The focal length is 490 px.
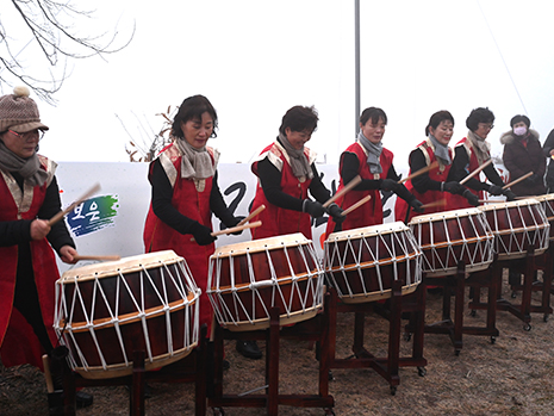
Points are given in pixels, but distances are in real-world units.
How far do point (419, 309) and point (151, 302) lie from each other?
169 cm

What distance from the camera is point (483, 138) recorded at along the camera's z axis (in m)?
4.39

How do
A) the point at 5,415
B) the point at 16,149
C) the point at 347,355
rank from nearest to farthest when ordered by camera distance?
the point at 16,149 → the point at 5,415 → the point at 347,355

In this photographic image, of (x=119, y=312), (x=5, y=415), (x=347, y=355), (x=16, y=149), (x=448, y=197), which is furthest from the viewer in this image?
(x=448, y=197)

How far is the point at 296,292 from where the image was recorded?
2168mm

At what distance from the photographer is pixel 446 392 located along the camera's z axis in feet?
9.01

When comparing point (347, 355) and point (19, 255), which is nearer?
point (19, 255)

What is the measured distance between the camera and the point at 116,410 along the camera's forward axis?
256 centimetres

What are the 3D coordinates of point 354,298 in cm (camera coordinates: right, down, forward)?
(42, 49, 265)

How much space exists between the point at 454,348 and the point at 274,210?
5.20 feet

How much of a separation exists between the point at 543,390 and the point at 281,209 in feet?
6.01

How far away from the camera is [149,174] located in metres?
2.65

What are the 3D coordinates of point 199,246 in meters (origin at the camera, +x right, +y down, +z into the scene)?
(-0.43, 0.21, 2.72)

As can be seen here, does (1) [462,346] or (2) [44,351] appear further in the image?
(1) [462,346]

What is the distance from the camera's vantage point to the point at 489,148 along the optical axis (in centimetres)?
446

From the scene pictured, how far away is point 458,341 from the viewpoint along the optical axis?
330 centimetres

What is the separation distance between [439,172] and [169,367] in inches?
112

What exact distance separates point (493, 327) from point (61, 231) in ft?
9.61

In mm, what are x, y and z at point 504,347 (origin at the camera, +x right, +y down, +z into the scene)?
(1614, 989, 3477)

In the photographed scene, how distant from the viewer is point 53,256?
2.26 metres

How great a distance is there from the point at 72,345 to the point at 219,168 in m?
2.43

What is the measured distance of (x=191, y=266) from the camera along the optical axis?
2.68m

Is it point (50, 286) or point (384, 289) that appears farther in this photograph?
point (384, 289)
